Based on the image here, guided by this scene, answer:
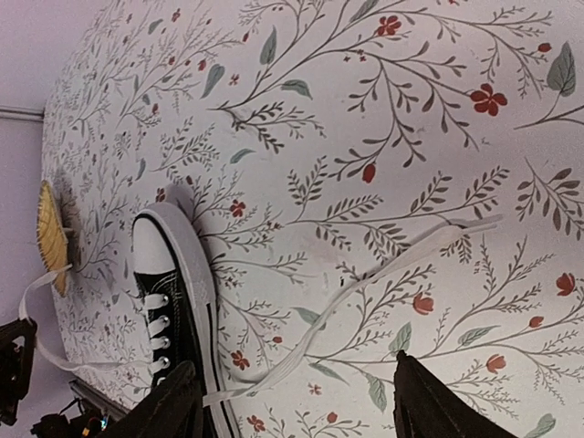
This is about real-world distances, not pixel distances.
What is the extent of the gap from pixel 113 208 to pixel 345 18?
330 millimetres

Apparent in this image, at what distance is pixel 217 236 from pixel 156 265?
5.3 cm

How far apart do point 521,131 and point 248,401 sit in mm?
273

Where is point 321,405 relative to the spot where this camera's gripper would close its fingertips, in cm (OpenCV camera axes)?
(1.9, 8.1, 9.9)

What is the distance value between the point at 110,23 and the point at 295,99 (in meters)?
0.426

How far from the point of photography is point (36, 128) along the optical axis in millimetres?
646

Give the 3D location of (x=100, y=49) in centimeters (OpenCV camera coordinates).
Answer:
(-31.8, -27.7, 39.5)

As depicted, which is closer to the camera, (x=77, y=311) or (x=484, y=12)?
(x=484, y=12)

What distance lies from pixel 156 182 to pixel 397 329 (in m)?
0.250

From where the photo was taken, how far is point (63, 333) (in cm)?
54.9

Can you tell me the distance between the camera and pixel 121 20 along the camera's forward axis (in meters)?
0.356

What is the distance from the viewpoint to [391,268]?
0.167 m

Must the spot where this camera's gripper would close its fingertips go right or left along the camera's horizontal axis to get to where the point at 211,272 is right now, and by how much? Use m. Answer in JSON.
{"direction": "left", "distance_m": 0.068}

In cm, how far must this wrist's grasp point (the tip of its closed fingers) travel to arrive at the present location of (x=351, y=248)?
9.8

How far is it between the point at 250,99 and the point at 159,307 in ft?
0.554

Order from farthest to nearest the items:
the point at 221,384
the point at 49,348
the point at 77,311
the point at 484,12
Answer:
the point at 49,348, the point at 77,311, the point at 221,384, the point at 484,12

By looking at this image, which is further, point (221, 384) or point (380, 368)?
point (221, 384)

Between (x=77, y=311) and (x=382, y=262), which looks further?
(x=77, y=311)

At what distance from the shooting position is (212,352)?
0.775 feet

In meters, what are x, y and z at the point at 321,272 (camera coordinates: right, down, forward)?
(0.018, 0.034, 0.191)

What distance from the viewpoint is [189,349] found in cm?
21.6

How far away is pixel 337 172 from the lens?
18.3 cm

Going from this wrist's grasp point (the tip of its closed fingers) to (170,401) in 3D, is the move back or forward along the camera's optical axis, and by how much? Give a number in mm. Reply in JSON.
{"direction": "back", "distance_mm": 25}

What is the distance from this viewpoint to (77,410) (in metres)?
0.583

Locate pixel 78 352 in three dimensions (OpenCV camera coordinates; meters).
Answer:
(-0.443, 0.279, 0.494)

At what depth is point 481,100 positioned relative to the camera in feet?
0.444

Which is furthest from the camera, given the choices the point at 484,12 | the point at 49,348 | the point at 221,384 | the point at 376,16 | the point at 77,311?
the point at 49,348
